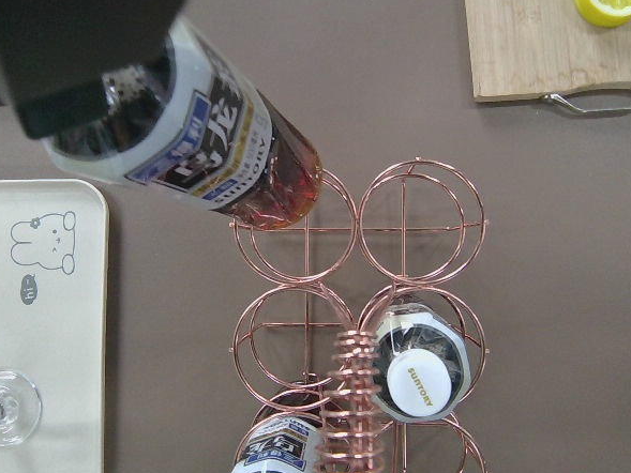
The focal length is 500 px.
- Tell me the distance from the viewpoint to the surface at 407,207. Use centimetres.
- 46.5 centimetres
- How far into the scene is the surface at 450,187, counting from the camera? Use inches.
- 18.3 inches
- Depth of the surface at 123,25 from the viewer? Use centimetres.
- 10.2 centimetres
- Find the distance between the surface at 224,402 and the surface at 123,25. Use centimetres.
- 40.9 centimetres
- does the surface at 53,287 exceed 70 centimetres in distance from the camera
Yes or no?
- No
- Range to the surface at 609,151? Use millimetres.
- 462 millimetres
